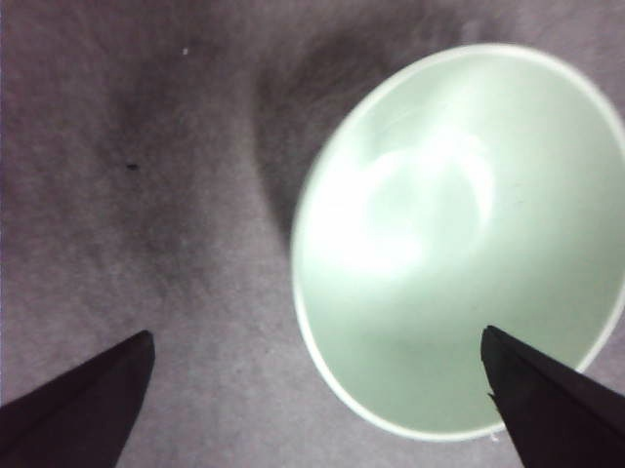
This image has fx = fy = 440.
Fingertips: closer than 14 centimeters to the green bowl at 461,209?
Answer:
Yes
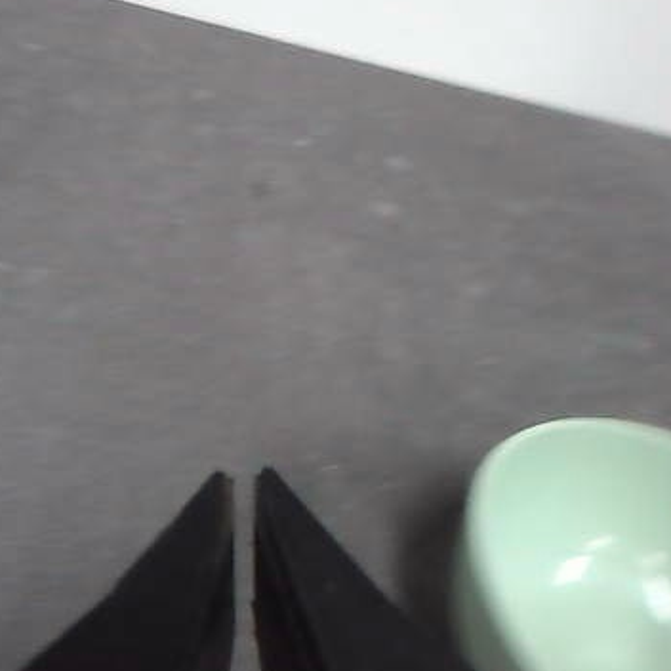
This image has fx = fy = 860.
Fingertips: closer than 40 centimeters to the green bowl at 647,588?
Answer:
Yes
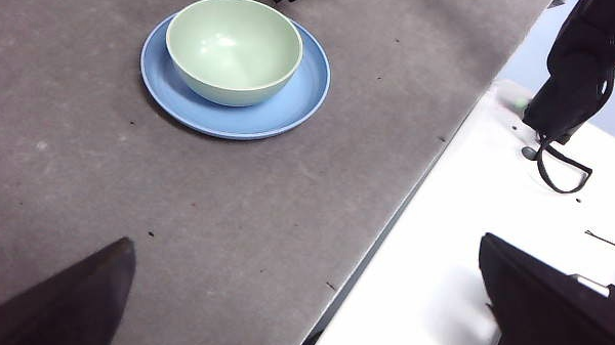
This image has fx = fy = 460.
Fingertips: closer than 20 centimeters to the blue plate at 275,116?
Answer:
No
